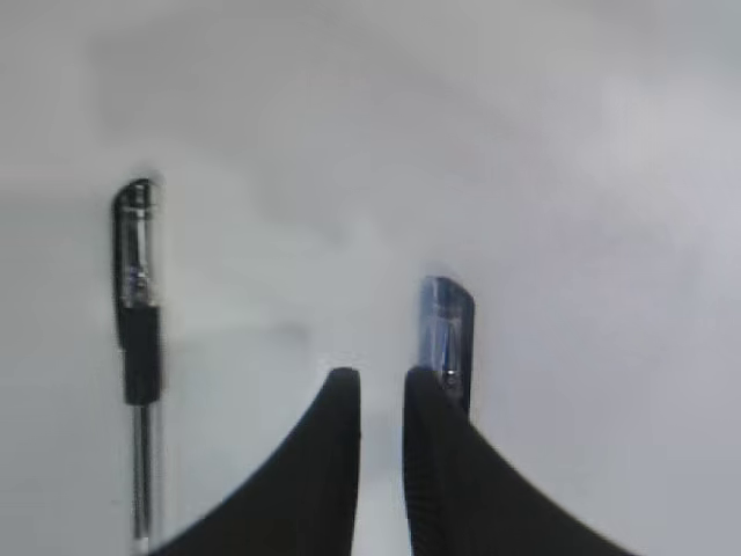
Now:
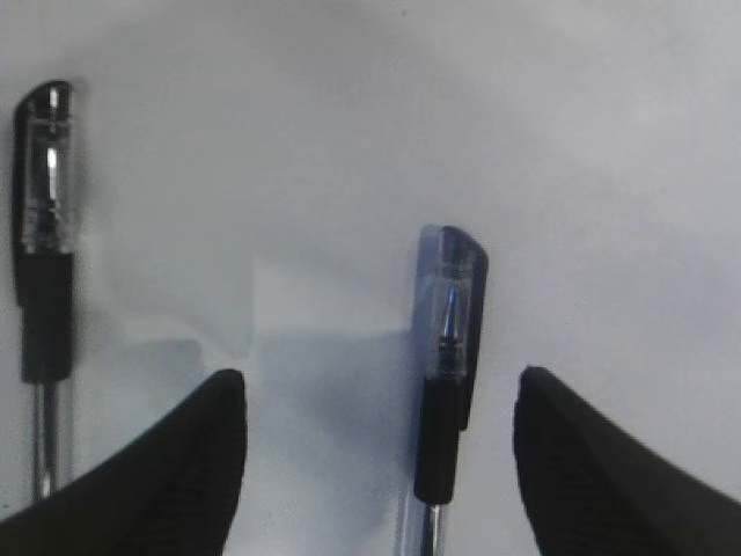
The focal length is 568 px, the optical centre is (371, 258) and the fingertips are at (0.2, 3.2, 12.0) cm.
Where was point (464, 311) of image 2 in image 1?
[457, 344]
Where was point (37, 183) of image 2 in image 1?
[131, 255]
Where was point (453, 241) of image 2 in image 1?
[444, 288]
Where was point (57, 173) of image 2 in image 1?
[145, 246]
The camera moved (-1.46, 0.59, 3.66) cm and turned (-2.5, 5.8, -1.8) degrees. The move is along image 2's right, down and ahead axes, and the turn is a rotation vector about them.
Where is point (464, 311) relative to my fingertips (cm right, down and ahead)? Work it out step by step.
In image 1: (457, 344)
Lens distortion: small
With the camera's turn undone = (457, 344) rotated by (2.5, -5.8, 1.8) degrees = (396, 320)
Shift in x = 396 − 464 = -68 px
Pixels from centre = 396 − 371 = 25 px
Depth = (focal length × move right − pixels from centre × move ahead) / shift = (568 × (-1.46) − 25 × 3.66) / (-68) = (-829.28 − 91.5) / (-68) = -920.78 / (-68) = 13.5 cm
Right of the camera = (x − centre x) × depth / focal length = (464 − 371) × 13.5 / 568 = 2.2 cm
Down from the camera = (y − centre y) × depth / focal length = (311 − 258) × 13.5 / 568 = 1.3 cm
Offset = (right, down, depth) − fingertips = (2.2, 1.3, 13.5) − (0.2, 3.2, 12.0) = (2.0, -1.9, 1.5) cm
Between the fingers? no
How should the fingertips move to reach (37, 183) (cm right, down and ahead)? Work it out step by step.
In image 1: (131, 255)
Lens distortion: small
With the camera's turn undone = (131, 255) rotated by (2.5, -5.8, 1.8) degrees = (60, 221)
Shift in y = 221 − 183 = 38 px
Pixels from centre = 221 − 258 = -37 px
Depth = (focal length × move down − pixels from centre × move ahead) / shift = (568 × 0.59 − (-37) × 3.66) / 38 = (335.12 − (-135.42)) / 38 = 470.54 / 38 = 12.4 cm
Right of the camera = (x − centre x) × depth / focal length = (37 − 371) × 12.4 / 568 = -7.3 cm
Down from the camera = (y − centre y) × depth / focal length = (183 − 258) × 12.4 / 568 = -1.6 cm
Offset = (right, down, depth) − fingertips = (-7.3, -1.6, 12.4) − (0.2, 3.2, 12.0) = (-7.5, -4.8, 0.4) cm
Between the fingers? no
